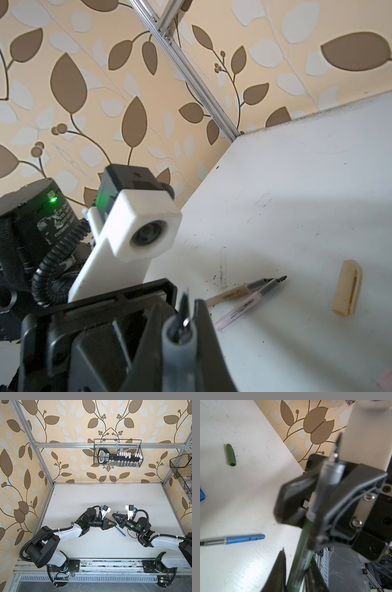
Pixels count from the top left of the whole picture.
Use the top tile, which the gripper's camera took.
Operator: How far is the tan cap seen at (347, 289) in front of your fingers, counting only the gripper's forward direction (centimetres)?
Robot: 10.0 centimetres.
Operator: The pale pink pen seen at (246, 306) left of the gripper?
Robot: No.
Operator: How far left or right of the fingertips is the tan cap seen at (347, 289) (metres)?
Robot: Right 0.183 metres.
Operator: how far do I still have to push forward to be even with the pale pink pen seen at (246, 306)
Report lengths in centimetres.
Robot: 14.0 centimetres.
